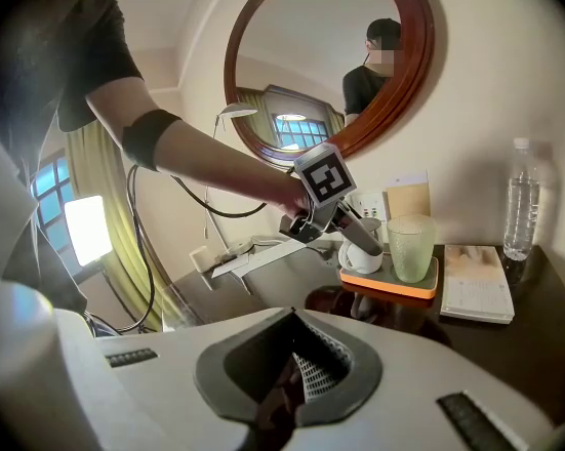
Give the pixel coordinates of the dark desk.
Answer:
[537, 342]

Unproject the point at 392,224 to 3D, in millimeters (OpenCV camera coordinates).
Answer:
(186, -2, 225)

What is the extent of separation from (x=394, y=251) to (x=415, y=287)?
0.072m

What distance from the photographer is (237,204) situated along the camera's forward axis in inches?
38.04

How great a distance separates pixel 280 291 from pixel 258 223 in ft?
1.827

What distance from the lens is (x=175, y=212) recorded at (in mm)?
1123

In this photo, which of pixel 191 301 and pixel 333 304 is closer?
pixel 333 304

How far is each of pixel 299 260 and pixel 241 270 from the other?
0.711 feet

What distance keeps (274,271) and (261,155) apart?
439 millimetres

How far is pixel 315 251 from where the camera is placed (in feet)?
1.580

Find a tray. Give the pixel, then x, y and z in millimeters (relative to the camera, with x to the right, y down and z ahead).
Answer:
(388, 283), at (183, 101, 224)

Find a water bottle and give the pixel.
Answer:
[519,200]

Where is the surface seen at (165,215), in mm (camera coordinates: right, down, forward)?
(-922, -80, 1071)

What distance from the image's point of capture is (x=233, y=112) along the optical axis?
383 mm

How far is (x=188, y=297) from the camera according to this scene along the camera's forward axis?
1.489ft

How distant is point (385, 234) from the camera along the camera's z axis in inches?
14.67

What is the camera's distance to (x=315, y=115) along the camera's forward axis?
381 mm

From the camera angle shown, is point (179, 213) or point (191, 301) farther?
point (179, 213)

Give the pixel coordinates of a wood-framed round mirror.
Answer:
(327, 67)

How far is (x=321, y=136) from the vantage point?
1.291 ft

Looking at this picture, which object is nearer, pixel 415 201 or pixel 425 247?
pixel 425 247
